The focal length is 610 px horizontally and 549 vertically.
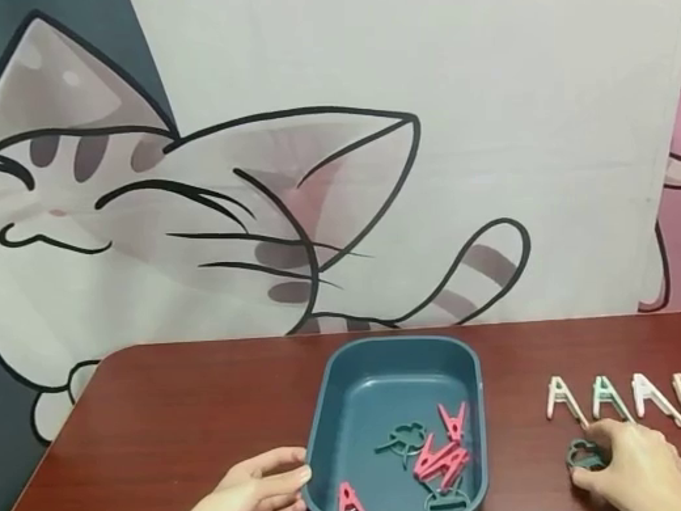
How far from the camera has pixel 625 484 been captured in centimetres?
48.0

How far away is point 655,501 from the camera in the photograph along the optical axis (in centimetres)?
45.4

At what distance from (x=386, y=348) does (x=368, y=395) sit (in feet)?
0.20

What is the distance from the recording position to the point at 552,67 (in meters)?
0.57

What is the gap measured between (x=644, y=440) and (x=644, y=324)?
0.933 ft

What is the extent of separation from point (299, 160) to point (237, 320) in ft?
0.88

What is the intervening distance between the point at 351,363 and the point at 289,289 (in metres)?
0.14

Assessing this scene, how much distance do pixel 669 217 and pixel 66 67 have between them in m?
0.65

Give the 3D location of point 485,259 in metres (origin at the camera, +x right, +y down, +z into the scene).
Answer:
(0.172, 0.006, 0.712)

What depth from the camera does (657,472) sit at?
0.47m

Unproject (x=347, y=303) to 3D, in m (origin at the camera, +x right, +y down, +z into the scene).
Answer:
(0.010, 0.068, 0.776)

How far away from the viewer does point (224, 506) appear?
50.0cm

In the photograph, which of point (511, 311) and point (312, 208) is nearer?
point (312, 208)

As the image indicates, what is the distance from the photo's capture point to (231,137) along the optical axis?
2.145ft

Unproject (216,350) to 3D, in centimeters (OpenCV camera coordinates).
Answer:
(-16.2, 14.0, 81.8)

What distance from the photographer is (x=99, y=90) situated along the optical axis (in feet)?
2.03

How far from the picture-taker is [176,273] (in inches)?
29.89

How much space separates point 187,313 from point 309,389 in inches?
7.72

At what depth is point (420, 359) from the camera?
67.0cm
